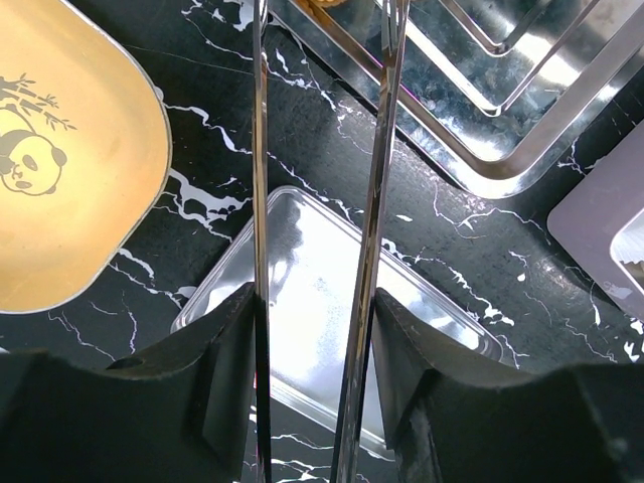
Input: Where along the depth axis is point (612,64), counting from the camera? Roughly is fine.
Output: Around 22 cm.
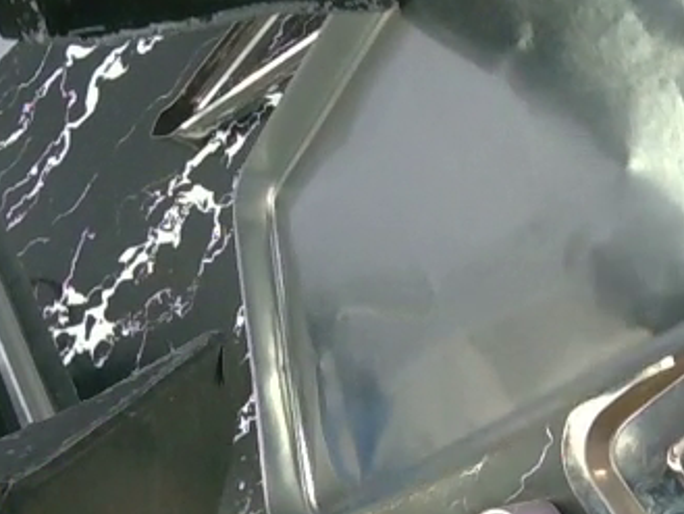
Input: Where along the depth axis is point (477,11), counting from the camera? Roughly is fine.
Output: Around 17 cm.
